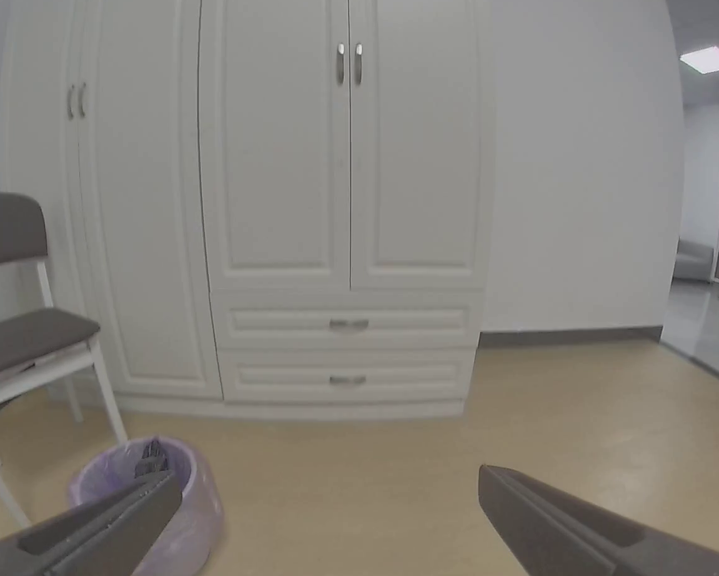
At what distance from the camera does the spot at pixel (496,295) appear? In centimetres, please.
155.2 cm
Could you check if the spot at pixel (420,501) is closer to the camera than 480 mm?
no
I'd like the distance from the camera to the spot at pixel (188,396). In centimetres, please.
93.2 cm
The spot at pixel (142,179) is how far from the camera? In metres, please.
0.759 m
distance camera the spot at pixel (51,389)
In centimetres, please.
88.6 cm
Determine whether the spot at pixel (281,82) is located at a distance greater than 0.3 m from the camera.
yes
